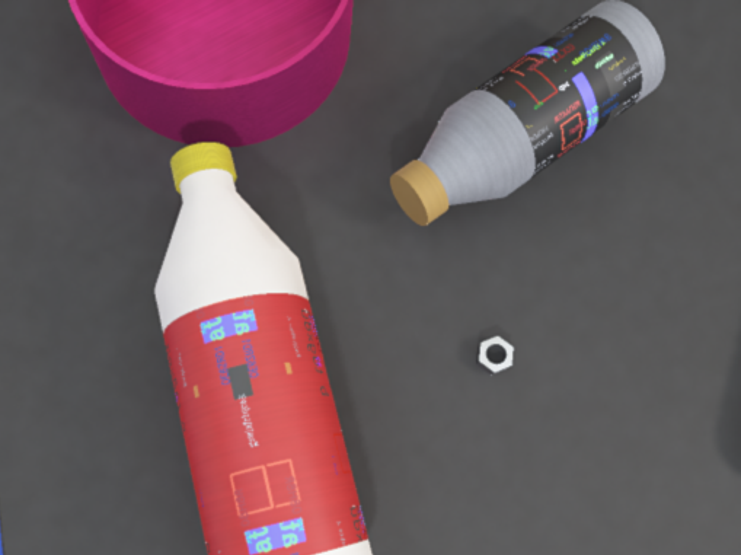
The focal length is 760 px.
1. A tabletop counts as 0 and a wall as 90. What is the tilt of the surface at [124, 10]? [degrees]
0
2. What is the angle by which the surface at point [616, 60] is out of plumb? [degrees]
69
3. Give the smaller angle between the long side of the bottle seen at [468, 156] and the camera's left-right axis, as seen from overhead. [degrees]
38
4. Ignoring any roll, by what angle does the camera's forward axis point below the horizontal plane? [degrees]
71
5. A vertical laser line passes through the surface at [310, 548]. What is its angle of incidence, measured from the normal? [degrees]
16
